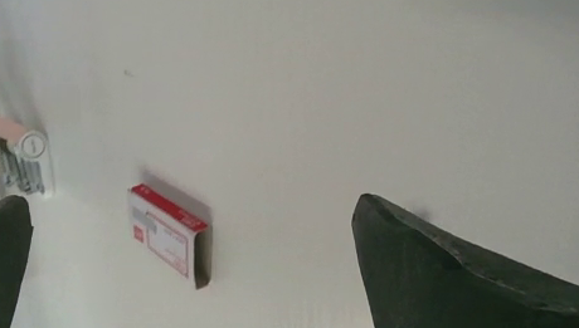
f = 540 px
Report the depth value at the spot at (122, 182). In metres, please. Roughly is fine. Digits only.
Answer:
0.36
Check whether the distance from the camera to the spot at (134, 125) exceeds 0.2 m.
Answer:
yep
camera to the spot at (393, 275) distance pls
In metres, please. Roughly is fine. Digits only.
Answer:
0.13
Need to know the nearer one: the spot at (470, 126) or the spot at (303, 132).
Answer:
spot at (470, 126)
